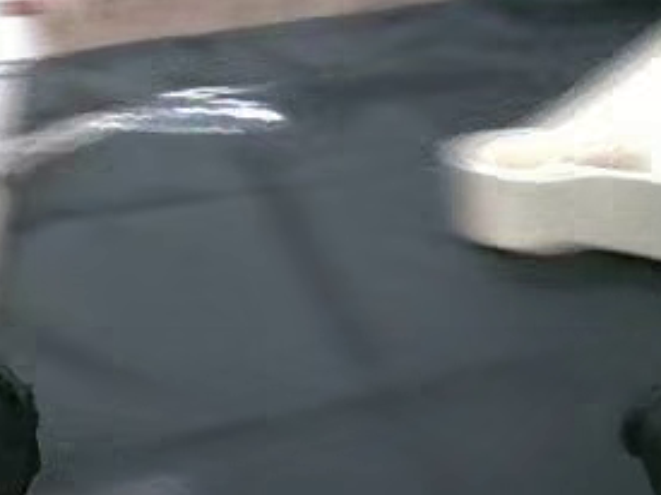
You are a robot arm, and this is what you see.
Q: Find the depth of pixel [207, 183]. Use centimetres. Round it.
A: Around 47 cm
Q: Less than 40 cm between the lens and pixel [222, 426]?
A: Yes
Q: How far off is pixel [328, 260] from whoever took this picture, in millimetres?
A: Around 391 mm
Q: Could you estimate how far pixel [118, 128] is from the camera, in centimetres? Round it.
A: Around 55 cm
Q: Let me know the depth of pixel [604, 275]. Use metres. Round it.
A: Around 0.37 m
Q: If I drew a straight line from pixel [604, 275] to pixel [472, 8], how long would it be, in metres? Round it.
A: Around 0.43 m
